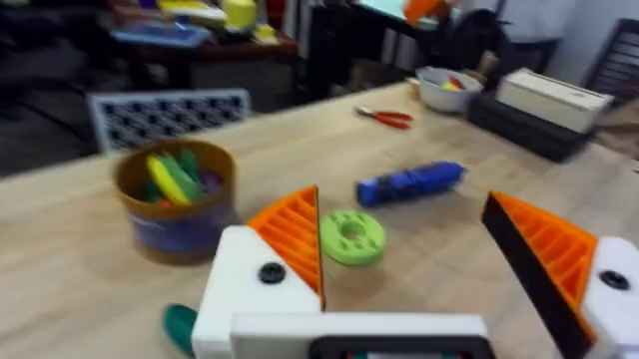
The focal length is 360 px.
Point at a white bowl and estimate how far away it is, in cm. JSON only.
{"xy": [446, 100], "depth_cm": 86.3}
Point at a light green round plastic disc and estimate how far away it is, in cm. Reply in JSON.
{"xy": [351, 232], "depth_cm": 51.0}
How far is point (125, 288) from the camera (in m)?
0.41
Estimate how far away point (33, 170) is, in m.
2.04
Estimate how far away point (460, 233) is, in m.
0.54
